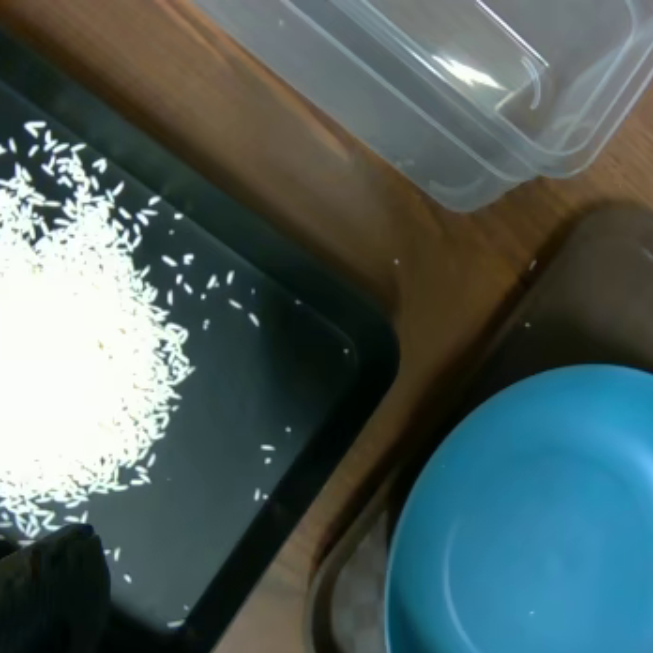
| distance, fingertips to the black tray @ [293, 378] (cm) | 20.0 |
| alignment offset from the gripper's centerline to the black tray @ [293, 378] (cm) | left by 4.5 / down by 7.2 |
